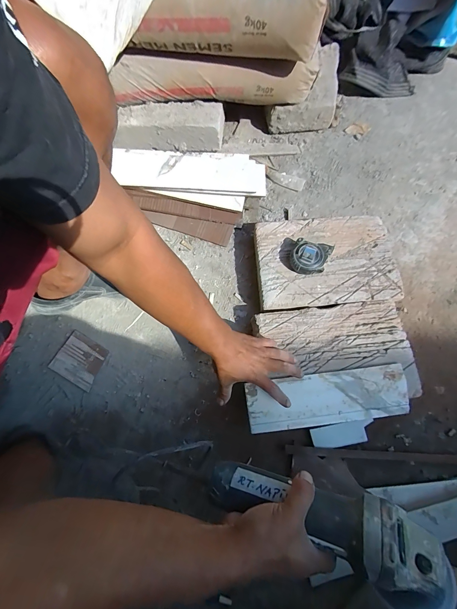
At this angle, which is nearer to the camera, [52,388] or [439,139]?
[52,388]

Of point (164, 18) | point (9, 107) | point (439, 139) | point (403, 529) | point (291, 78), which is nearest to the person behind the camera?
point (9, 107)

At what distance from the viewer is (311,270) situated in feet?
1.935

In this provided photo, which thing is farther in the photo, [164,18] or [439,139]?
[439,139]

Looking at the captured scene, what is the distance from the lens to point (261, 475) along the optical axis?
0.352 metres

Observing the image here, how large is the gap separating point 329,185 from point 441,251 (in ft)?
1.035

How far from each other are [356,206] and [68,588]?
81.2 cm

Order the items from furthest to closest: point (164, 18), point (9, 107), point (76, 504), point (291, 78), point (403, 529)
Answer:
point (291, 78)
point (164, 18)
point (403, 529)
point (76, 504)
point (9, 107)

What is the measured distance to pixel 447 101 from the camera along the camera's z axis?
30.67 inches

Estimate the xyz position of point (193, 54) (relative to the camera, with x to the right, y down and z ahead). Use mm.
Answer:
(-72, -511, 584)

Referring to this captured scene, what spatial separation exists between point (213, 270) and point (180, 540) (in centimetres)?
52.0

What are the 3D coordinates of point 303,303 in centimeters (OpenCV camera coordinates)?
(15.8, -0.3, 60.4)

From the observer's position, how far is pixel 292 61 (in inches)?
22.67

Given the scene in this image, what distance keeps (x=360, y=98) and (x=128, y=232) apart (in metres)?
0.828

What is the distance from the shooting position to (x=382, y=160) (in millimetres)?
737

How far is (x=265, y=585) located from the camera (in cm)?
53.2

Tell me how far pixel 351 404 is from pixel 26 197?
1.860ft

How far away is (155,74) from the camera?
24.44 inches

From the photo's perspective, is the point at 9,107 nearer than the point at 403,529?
Yes

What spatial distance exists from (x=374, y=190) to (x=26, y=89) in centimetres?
75.1

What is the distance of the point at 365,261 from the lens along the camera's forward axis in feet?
2.013

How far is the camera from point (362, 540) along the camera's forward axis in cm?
28.9

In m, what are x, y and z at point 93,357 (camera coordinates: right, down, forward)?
(-0.282, 0.111, 0.598)
